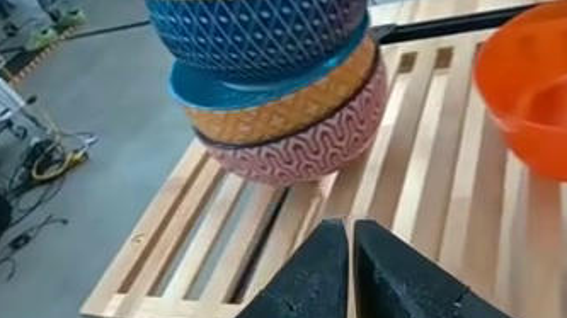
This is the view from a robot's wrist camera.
The camera depth at point column 363, row 210 is 302 millimetres.
The camera depth at point column 446, row 39 is 395 millimetres.
The camera depth at point column 154, row 56 is 3388 millimetres.
The camera depth at point column 414, row 55 is 403 millimetres.
